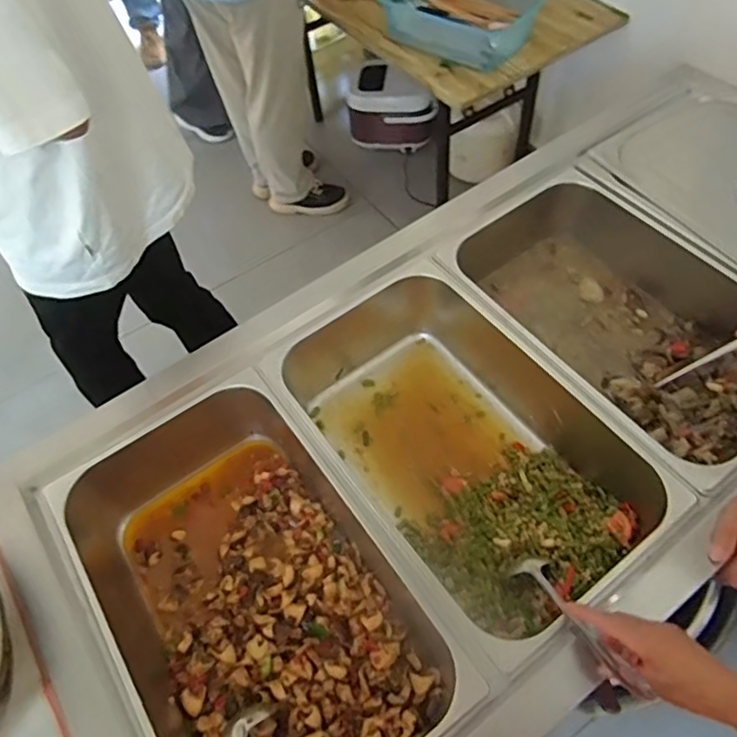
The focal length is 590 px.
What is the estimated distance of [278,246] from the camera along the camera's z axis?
2546 millimetres

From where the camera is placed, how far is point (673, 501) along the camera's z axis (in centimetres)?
69.6

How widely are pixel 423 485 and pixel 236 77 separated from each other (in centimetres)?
137.5

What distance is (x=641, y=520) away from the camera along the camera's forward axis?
0.756 meters

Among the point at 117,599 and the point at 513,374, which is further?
the point at 513,374

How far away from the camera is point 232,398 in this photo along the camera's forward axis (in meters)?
0.875

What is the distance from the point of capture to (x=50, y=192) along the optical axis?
0.851m

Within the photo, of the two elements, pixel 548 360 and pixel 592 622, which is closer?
pixel 592 622

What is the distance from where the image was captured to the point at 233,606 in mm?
771

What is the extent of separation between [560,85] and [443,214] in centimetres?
54.6

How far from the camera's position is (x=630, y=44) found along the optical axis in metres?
1.663

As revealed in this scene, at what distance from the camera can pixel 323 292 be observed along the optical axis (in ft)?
5.151

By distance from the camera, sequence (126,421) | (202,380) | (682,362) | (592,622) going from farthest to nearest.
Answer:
(202,380) → (126,421) → (682,362) → (592,622)

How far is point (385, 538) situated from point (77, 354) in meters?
0.821

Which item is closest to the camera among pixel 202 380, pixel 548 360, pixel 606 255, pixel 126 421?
pixel 548 360

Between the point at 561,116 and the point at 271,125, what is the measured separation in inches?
35.28

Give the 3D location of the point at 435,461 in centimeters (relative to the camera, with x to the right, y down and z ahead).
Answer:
(10.0, 13.9, 88.3)

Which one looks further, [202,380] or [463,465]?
[202,380]

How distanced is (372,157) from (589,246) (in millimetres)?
1360

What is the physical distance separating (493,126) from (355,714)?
1744 millimetres

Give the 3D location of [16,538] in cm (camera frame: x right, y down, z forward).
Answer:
(-42.1, 20.3, 70.8)

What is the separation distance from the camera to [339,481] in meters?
0.738

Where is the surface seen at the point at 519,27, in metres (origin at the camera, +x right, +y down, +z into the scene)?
(0.366, -0.823, 1.430)
